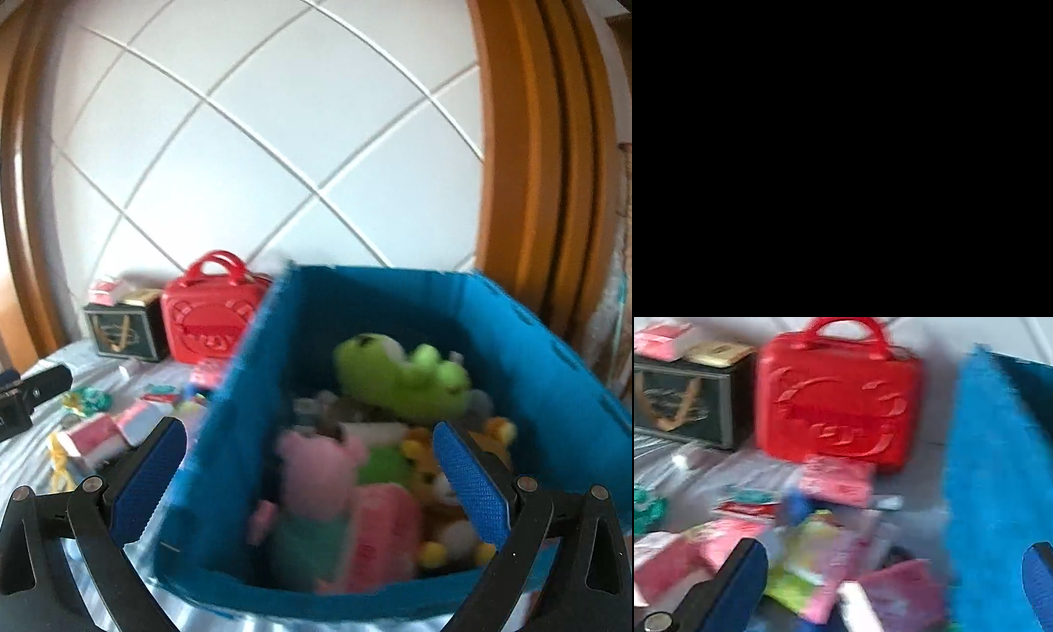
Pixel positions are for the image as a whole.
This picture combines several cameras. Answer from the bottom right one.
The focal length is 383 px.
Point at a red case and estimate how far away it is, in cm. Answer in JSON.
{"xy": [837, 401], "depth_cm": 66.5}
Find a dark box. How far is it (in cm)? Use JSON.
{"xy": [682, 401], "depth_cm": 66.2}
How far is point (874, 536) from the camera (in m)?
0.57
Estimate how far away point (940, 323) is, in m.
0.74
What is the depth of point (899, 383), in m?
0.66
